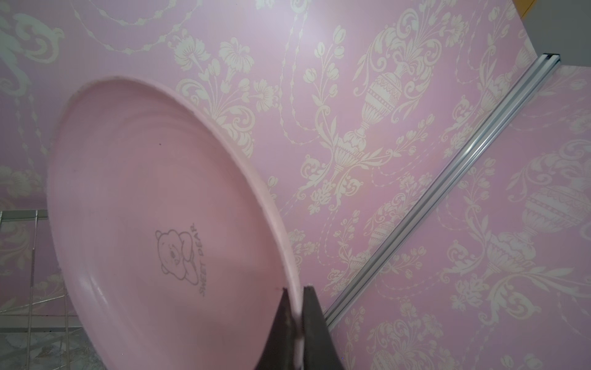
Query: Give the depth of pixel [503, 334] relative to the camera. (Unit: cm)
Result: The z-distance from the camera to pixel [503, 334] is 43.3cm.
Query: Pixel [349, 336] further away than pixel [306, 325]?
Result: yes
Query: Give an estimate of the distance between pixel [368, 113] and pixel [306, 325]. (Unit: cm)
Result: The Euclidean distance from pixel [368, 113] to pixel [306, 325] measures 43.1cm.
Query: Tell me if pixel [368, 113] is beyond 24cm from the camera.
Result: yes
